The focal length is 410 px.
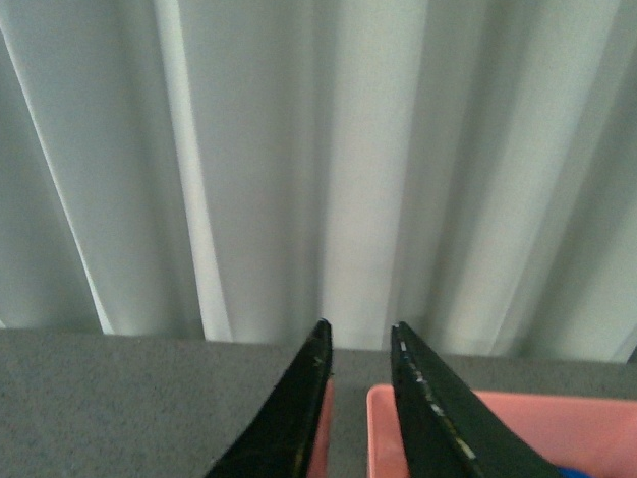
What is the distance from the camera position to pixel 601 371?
48.7 cm

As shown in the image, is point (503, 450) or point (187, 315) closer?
point (503, 450)

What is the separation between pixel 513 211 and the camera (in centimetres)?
39.6

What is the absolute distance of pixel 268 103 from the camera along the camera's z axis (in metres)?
0.379

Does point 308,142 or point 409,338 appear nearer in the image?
point 409,338

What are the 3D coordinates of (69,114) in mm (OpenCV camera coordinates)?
(-234, -117, 379)

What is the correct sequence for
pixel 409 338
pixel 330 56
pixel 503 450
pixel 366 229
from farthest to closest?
pixel 366 229
pixel 330 56
pixel 409 338
pixel 503 450

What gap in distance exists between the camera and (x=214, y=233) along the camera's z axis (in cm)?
42.6

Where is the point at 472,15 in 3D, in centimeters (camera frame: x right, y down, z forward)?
(13.1, -19.0, 34.3)

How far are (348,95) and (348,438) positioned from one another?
0.333 metres

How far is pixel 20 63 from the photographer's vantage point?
345 mm

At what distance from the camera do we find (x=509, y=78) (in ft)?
1.166

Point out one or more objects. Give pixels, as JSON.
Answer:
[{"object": "pink bin", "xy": [522, 431]}, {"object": "blue towel", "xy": [572, 473]}]

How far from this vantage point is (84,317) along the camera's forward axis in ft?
1.862

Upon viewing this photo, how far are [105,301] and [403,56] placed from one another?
43.4 centimetres

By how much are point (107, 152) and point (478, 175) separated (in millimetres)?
377

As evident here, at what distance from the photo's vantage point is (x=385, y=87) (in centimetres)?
35.1

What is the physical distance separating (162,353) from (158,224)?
0.162 metres
